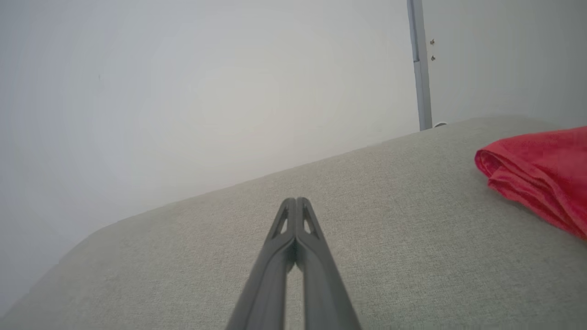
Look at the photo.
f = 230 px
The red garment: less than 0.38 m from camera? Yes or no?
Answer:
Yes
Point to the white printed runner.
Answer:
White printed runner not visible
